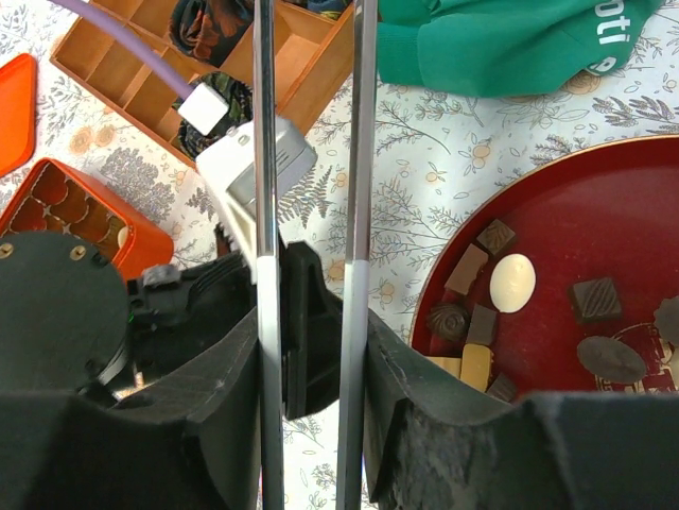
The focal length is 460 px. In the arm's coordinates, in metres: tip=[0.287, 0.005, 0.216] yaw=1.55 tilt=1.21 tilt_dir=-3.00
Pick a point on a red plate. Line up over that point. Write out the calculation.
Red plate: at (638, 211)
Spot straight below the gripper: (427, 362)
Error right in the image ≈ 0.145 m
Error up in the image ≈ 0.092 m
Image right, in the arm's axes = (cos(yaw), sin(yaw)) = (cos(1.55), sin(1.55)) = (0.021, 1.000)
Image up, in the arm's axes = (-sin(yaw), cos(yaw)) = (-1.000, 0.021)
Move = error right · image right + error up · image up = 0.145 · (0.021, 1.000) + 0.092 · (-1.000, 0.021) = (-0.089, 0.147) m
Target = tip + move = (0.287, 0.005) + (-0.089, 0.147) = (0.198, 0.152) m
Length of the move = √((-0.089)² + 0.147²) = 0.172 m
Lined up to begin with (within 0.02 m)? 0.172 ≥ 0.02, so no
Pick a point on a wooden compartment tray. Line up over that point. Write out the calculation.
Wooden compartment tray: at (316, 73)
Spot straight below the gripper: (427, 362)
Error right in the image ≈ -0.071 m
Error up in the image ≈ 0.244 m
Image right, in the arm's axes = (cos(yaw), sin(yaw)) = (cos(1.55), sin(1.55)) = (0.021, 1.000)
Image up, in the arm's axes = (-sin(yaw), cos(yaw)) = (-1.000, 0.021)
Move = error right · image right + error up · image up = -0.071 · (0.021, 1.000) + 0.244 · (-1.000, 0.021) = (-0.245, -0.066) m
Target = tip + move = (0.287, 0.005) + (-0.245, -0.066) = (0.042, -0.061) m
Length of the move = √((-0.245)² + (-0.066)²) = 0.254 m
Lined up to begin with (within 0.02 m)? 0.254 ≥ 0.02, so no
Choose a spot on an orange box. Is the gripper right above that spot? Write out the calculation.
Orange box: at (63, 202)
Spot straight below the gripper: (427, 362)
Error right in the image ≈ -0.363 m
Error up in the image ≈ 0.173 m
Image right, in the arm's axes = (cos(yaw), sin(yaw)) = (cos(1.55), sin(1.55)) = (0.021, 1.000)
Image up, in the arm's axes = (-sin(yaw), cos(yaw)) = (-1.000, 0.021)
Move = error right · image right + error up · image up = -0.363 · (0.021, 1.000) + 0.173 · (-1.000, 0.021) = (-0.181, -0.359) m
Target = tip + move = (0.287, 0.005) + (-0.181, -0.359) = (0.106, -0.354) m
Length of the move = √((-0.181)² + (-0.359)²) = 0.402 m
Lined up (within 0.02 m)? 0.402 ≥ 0.02, so no
